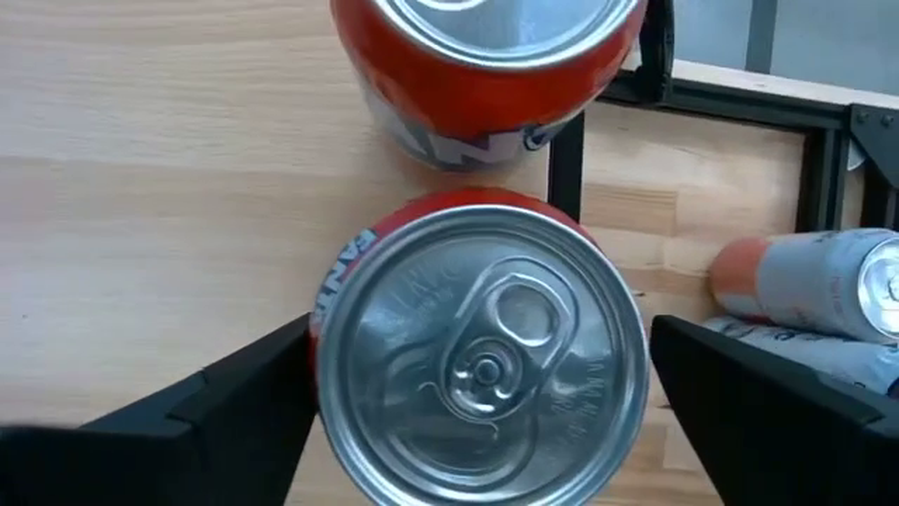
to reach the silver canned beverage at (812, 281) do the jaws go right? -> yes
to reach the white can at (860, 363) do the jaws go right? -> yes
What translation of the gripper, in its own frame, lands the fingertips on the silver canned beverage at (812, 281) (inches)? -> 7.5 to the right / 2.0 down / 5.5 forward
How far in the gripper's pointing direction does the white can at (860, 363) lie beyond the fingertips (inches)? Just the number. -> 3.5
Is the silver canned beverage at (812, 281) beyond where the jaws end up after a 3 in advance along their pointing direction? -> yes
